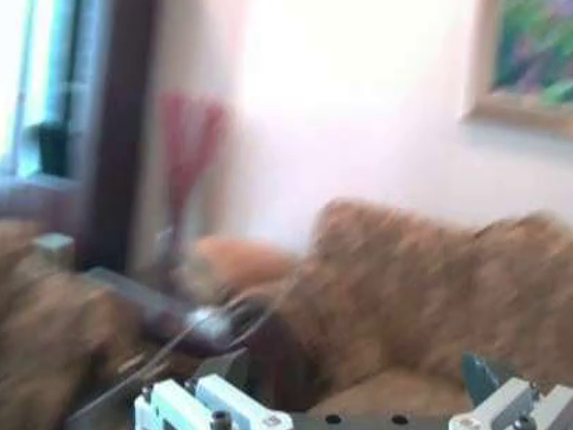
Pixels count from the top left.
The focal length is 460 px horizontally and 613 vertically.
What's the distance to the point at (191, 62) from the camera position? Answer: Roughly 262.8 cm.
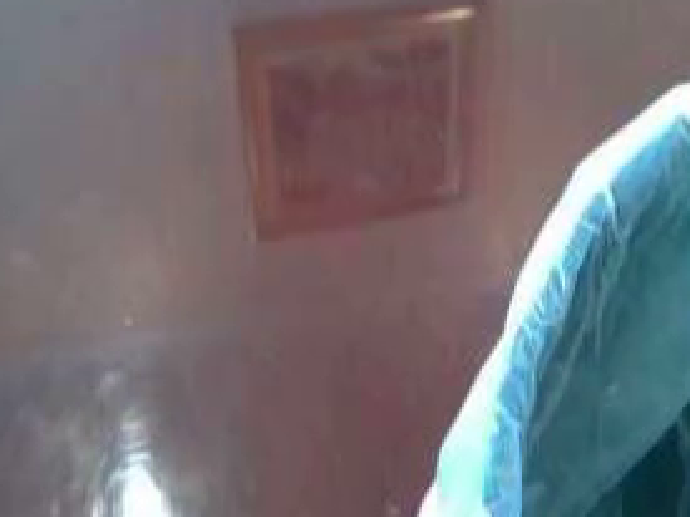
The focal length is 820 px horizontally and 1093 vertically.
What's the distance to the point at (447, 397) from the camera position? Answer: Roughly 55.3 cm.
